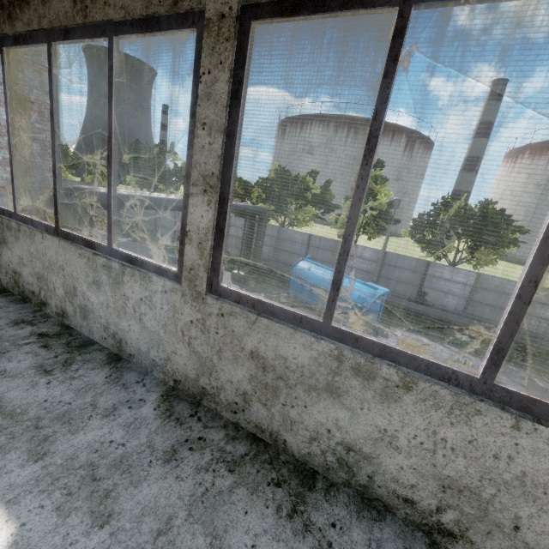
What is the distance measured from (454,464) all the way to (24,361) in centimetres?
279

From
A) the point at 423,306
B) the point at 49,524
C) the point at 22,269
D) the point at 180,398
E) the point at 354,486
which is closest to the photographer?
the point at 49,524

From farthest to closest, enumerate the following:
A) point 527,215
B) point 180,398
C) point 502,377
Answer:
1. point 527,215
2. point 502,377
3. point 180,398

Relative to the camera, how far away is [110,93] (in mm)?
1852

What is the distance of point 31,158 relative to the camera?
845cm

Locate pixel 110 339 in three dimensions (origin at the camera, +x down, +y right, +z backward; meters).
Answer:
(0.54, -1.38, -2.31)

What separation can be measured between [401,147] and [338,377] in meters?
93.2

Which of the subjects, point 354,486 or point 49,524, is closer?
point 49,524

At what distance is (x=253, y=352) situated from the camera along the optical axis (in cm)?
166

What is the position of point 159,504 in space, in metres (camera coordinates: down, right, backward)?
(1.09, -0.55, -1.30)

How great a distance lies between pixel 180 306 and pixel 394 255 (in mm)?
20126

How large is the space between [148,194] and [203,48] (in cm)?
1085

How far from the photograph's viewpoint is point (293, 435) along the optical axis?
1637 mm

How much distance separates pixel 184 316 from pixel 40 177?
33.8ft

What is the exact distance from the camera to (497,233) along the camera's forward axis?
1958 cm

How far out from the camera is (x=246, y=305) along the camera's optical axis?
5.43 feet

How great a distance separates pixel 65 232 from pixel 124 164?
34928 millimetres

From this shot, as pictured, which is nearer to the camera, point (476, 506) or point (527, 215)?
point (476, 506)

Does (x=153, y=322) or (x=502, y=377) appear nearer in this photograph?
(x=153, y=322)

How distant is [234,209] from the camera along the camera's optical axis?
14.9 m

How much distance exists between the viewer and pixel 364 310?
41.2ft

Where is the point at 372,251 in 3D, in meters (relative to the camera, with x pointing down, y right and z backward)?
(-1.68, 7.26, -20.28)

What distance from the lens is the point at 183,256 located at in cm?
182
